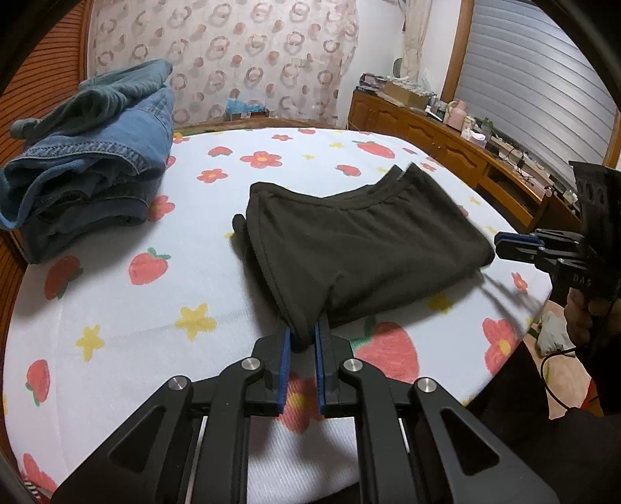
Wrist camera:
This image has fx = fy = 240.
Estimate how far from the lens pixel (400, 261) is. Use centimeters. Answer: 15.7
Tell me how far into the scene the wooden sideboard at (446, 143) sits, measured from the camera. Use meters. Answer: 1.218
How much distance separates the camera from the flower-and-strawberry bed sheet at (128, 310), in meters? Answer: 0.126
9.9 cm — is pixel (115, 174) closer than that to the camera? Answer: no
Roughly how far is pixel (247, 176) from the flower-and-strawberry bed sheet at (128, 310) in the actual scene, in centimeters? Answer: 19.3
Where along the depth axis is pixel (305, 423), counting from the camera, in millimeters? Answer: 103
